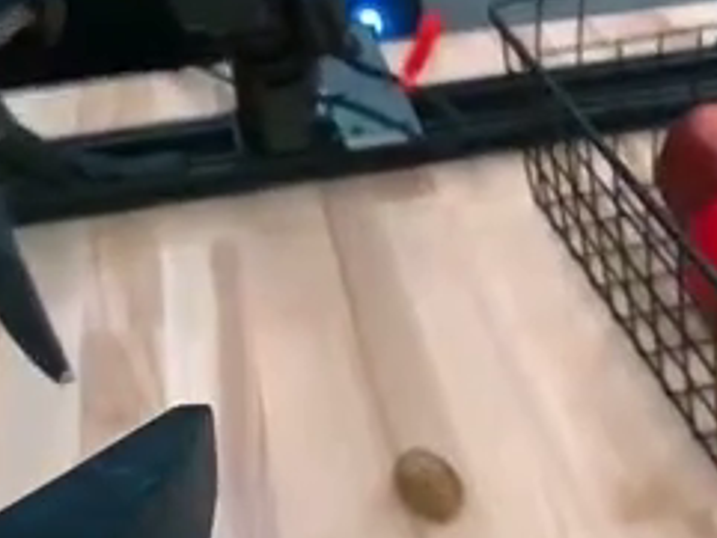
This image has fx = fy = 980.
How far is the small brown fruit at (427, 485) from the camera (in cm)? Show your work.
Real span ≈ 3.2 cm
Endpoints: (392, 468), (461, 502)
Span in pixels = sqrt((461 - 392)^2 + (502 - 468)^2) = 77 px
Depth = focal length * real span / span in pixels = 980 * 3.2 / 77 = 40.7 cm
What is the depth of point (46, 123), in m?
0.690
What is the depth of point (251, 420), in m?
0.456
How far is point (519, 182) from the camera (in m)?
0.607
